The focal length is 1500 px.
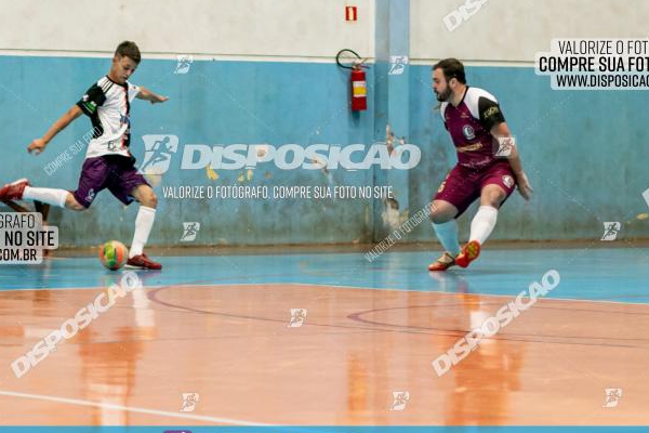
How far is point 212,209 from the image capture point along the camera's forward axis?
68.9 ft

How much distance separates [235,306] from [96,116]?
4.69m

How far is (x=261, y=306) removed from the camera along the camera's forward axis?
11.5 meters

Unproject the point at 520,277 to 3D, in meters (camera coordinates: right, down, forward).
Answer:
(1.95, 0.61, 14.94)

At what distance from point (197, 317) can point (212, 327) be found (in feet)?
2.38

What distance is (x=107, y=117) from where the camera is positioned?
15603mm

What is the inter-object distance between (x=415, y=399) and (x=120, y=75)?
31.9ft

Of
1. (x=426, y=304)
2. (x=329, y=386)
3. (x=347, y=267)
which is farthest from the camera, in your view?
(x=347, y=267)

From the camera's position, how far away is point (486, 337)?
30.1 feet

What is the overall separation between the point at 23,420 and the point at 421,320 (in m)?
4.79

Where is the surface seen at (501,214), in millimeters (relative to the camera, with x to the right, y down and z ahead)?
(2704, -26, 22949)

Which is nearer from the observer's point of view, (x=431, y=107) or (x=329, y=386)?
(x=329, y=386)

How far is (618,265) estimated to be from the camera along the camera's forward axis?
17.2 metres

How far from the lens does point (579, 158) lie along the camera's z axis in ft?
77.4

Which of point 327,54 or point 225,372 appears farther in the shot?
point 327,54

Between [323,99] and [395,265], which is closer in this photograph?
[395,265]

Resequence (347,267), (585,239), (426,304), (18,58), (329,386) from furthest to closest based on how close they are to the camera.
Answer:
(585,239) → (18,58) → (347,267) → (426,304) → (329,386)

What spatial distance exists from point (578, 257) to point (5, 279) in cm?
773

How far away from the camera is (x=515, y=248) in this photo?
21.4 meters

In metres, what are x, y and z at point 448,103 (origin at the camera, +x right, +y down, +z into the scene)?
(1.30, -1.19, 15.69)

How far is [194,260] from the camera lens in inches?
713

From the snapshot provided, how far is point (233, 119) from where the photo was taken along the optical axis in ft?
69.3

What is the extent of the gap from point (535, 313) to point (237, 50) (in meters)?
11.0
